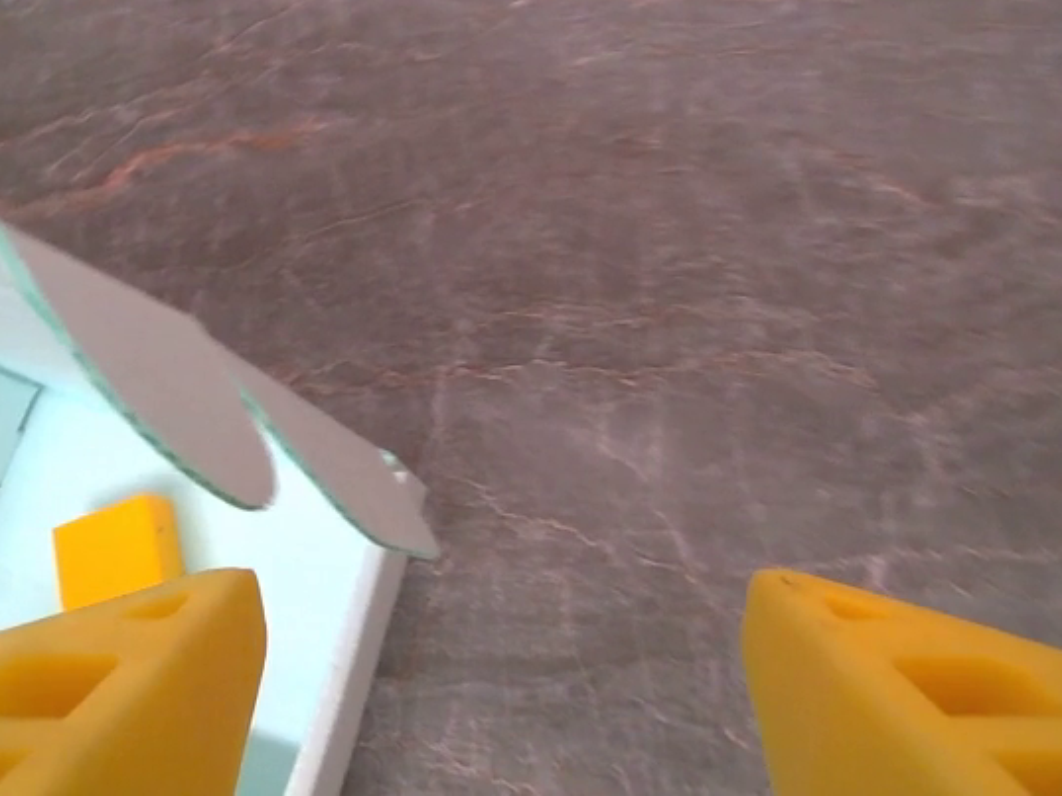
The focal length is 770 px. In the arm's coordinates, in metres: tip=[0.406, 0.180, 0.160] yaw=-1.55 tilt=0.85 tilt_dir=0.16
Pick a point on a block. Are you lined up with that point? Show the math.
Block: at (119, 550)
Going straight down, the gripper lands at: (581, 617)
Gap right in the picture: about -0.138 m
Gap up in the picture: about 0.020 m
Picture right, in the arm's axes = (cos(yaw), sin(yaw)) = (cos(-1.55), sin(-1.55)) = (0.021, -1.000)
Picture up, in the arm's axes = (-sin(yaw), cos(yaw)) = (1.000, 0.021)
Move = gap right * picture right + gap up * picture up = -0.138 * (0.021, -1.000) + 0.020 * (1.000, 0.021) = (0.017, 0.138) m
Target = tip + move = (0.406, 0.180) + (0.017, 0.138) = (0.423, 0.318) m
Length of the move = sqrt(0.017^2 + 0.138^2) = 0.139 m
Lined up (within 0.02 m)? 0.139 >= 0.02, so no
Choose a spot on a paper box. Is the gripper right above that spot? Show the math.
Paper box: at (70, 396)
Going straight down, the gripper lands at: (581, 617)
Gap right in the picture: about -0.174 m
Gap up in the picture: about 0.073 m
Picture right, in the arm's axes = (cos(yaw), sin(yaw)) = (cos(-1.55), sin(-1.55)) = (0.021, -1.000)
Picture up, in the arm's axes = (-sin(yaw), cos(yaw)) = (1.000, 0.021)
Move = gap right * picture right + gap up * picture up = -0.174 * (0.021, -1.000) + 0.073 * (1.000, 0.021) = (0.069, 0.176) m
Target = tip + move = (0.406, 0.180) + (0.069, 0.176) = (0.475, 0.356) m
Length of the move = sqrt(0.069^2 + 0.176^2) = 0.189 m
Lined up (within 0.02 m)? 0.189 >= 0.02, so no
